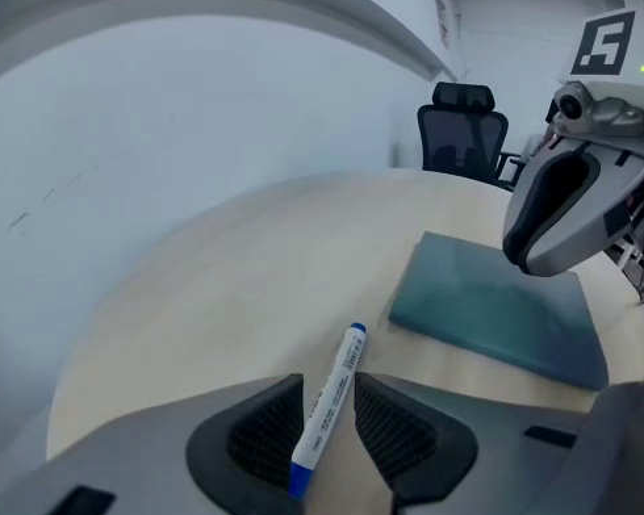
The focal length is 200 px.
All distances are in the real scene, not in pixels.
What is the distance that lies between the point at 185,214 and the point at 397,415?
660 mm

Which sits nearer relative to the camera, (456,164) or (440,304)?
(440,304)

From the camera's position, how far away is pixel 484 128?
36.19 inches

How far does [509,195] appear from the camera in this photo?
0.401 meters

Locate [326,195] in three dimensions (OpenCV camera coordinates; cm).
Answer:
(1.1, -15.4, 48.3)

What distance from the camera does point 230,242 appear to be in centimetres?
35.2

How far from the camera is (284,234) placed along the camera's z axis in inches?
13.31

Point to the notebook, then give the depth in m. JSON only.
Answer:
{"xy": [501, 314], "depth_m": 0.136}

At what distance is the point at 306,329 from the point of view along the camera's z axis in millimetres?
174

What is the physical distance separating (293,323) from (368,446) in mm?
123

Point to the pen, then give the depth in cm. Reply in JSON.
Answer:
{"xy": [343, 359], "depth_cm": 12.9}

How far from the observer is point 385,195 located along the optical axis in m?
0.434

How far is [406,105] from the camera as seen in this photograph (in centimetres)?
128.8

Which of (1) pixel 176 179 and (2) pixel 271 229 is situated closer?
(2) pixel 271 229

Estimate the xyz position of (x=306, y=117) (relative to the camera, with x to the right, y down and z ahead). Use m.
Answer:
(-0.065, -0.572, 0.735)

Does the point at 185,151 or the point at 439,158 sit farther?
the point at 439,158

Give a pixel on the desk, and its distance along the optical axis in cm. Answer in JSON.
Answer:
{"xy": [200, 275], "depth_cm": 27.9}

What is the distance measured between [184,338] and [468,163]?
1.525m

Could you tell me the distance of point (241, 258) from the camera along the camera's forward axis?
11.72 inches

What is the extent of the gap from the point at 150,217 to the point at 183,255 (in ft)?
0.813
